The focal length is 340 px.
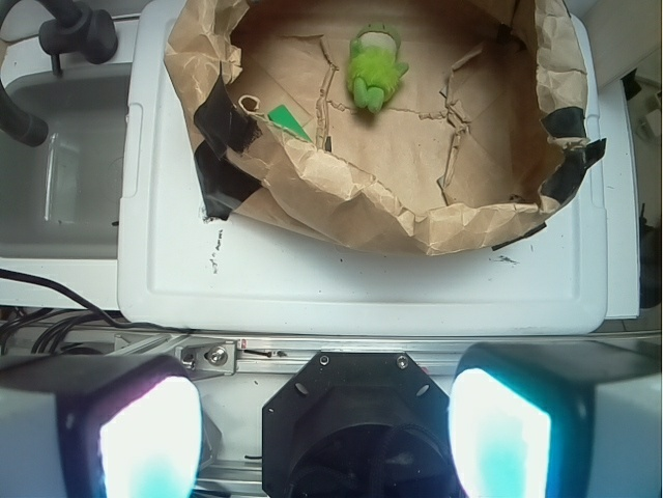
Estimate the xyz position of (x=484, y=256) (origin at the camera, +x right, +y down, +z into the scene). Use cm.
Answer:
(14.8, 0.2, 29.4)

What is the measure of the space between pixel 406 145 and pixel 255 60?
0.153 metres

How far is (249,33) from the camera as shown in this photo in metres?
0.298

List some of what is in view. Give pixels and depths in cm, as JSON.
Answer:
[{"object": "frog", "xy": [375, 70], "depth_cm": 27.5}]

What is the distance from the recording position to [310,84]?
0.296m

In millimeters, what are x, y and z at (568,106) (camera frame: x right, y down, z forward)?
(143, -83, 181)

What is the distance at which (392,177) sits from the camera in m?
0.290

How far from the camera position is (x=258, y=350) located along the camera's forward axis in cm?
30.0

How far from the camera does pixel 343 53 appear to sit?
0.298 metres

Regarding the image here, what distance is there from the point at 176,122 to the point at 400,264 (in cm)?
23.7

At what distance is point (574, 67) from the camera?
0.183m

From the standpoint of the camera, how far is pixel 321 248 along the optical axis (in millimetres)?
296

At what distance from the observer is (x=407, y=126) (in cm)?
29.4
